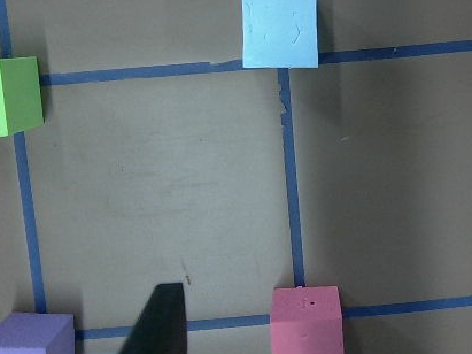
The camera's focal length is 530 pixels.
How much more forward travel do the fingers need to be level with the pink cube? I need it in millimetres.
Close to 261 mm.
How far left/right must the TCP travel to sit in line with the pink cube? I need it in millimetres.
From here, 11 mm to the left.
